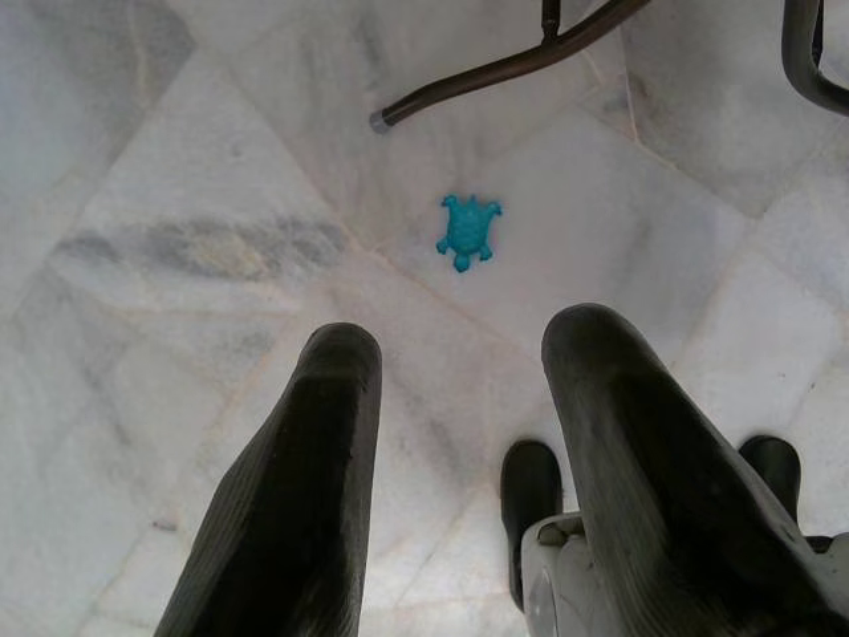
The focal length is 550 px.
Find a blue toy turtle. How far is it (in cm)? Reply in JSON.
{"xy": [467, 228], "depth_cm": 65.1}
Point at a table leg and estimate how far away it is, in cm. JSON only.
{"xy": [506, 67], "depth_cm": 53.8}
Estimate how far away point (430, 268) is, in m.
0.660
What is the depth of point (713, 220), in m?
0.644
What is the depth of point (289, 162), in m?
0.683
